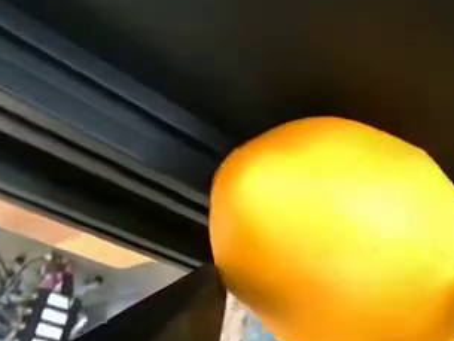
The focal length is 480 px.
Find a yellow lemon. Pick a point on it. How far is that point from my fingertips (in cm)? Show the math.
Where the fingertips would meet: at (335, 285), depth ≈ 11.0 cm
Yellow lemon: at (350, 233), depth ≈ 9.9 cm
Ahead = object depth − fingertip depth = 9.9 − 11.0 = -1.1 cm
Right of the fingertips ≈ 0.2 cm
Down from the fingertips ≈ -1.3 cm
Distance = √(ahead² + right² + down²) = √((-1.1)² + 0.2² + (-1.3)²) = 1.7 cm
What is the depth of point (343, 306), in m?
0.101
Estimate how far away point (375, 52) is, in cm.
10.7
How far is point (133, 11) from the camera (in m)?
0.107
